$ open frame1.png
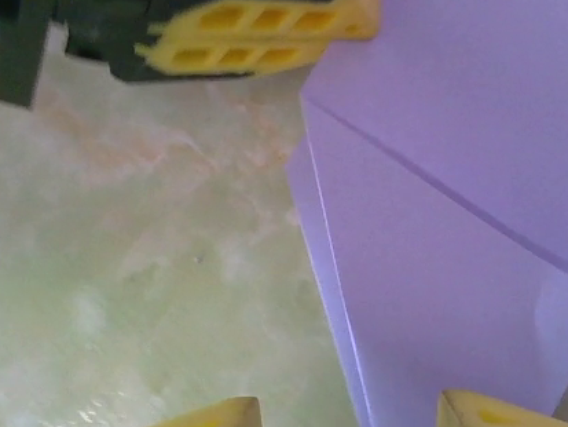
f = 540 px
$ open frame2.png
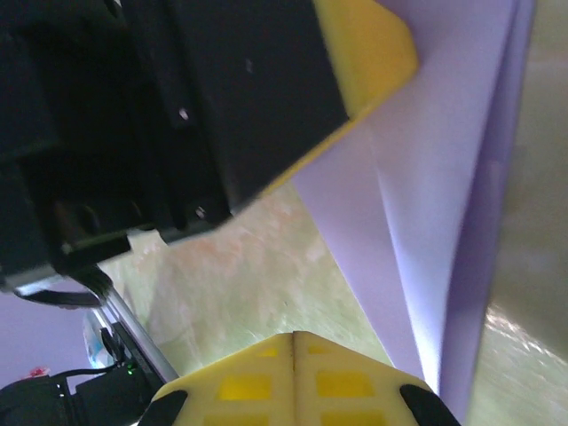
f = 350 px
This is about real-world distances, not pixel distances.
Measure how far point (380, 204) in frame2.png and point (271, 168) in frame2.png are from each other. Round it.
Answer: 6 centimeters.
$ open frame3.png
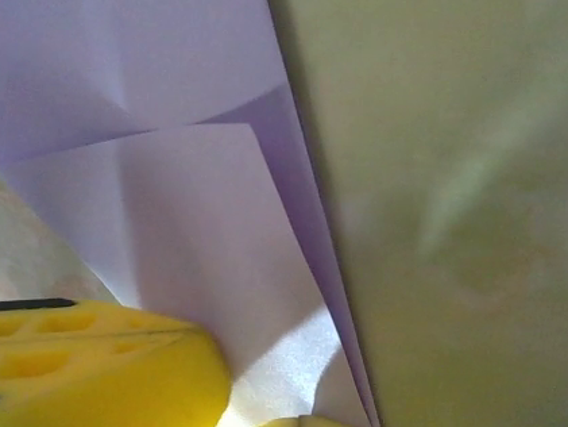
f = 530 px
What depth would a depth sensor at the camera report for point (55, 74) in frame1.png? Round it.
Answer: 23 centimeters.
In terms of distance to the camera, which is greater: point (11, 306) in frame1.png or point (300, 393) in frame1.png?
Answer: Point (11, 306) in frame1.png.
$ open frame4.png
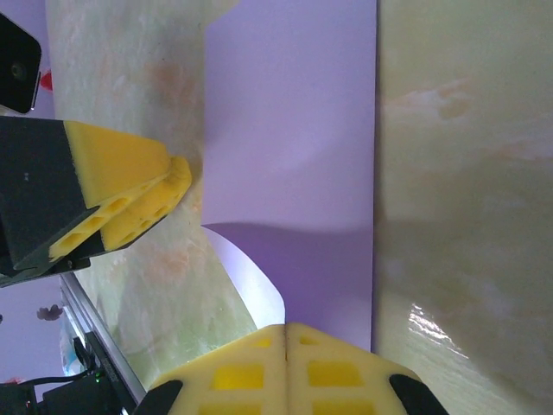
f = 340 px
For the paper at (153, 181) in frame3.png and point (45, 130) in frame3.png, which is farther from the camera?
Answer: Point (45, 130) in frame3.png.
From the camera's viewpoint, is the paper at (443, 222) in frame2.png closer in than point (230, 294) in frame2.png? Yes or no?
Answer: Yes.
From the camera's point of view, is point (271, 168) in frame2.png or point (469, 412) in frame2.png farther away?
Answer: Point (469, 412) in frame2.png.
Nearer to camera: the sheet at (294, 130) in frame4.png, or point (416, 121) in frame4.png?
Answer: Point (416, 121) in frame4.png.
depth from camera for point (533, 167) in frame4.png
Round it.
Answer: 8 centimeters.
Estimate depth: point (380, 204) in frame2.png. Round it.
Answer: 12 centimeters.
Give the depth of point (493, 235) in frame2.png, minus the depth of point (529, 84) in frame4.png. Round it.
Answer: 2 centimeters.
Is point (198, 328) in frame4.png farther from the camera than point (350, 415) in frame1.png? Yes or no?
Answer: Yes.
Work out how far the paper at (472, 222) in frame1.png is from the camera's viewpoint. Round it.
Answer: 16 centimeters.
